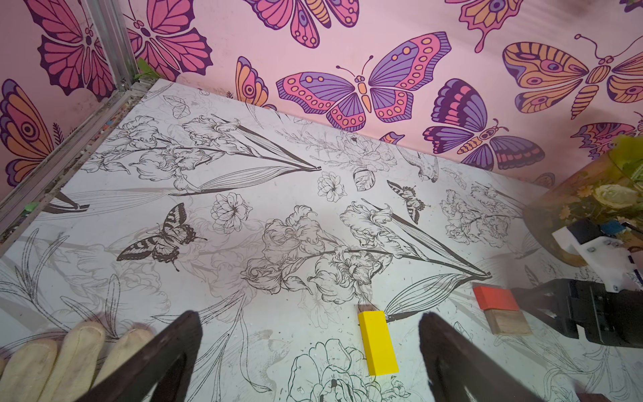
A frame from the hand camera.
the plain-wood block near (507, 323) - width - 0.033 metres
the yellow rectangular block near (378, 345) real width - 0.034 metres
